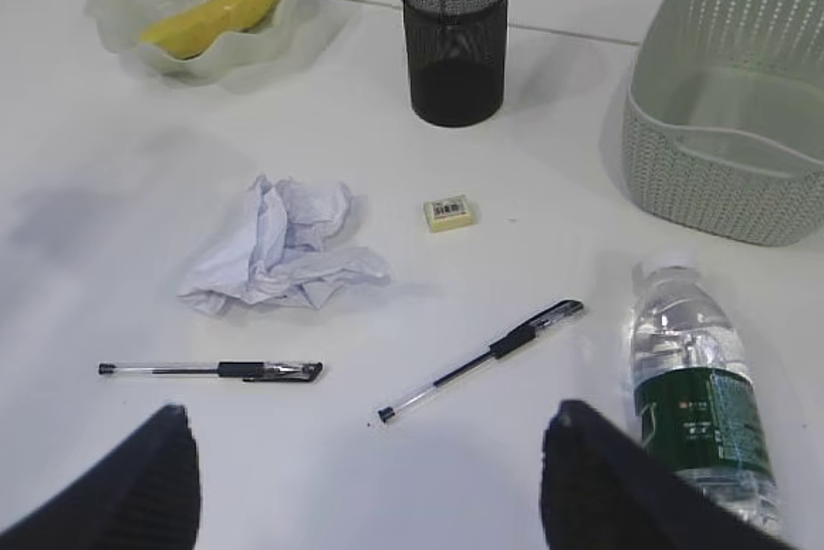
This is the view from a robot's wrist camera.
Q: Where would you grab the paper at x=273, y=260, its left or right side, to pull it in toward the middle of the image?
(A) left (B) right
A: (B)
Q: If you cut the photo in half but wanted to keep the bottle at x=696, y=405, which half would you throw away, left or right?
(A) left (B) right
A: (A)
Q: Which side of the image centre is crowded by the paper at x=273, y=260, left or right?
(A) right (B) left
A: (B)
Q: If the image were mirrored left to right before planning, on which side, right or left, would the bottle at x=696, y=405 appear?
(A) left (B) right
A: (A)
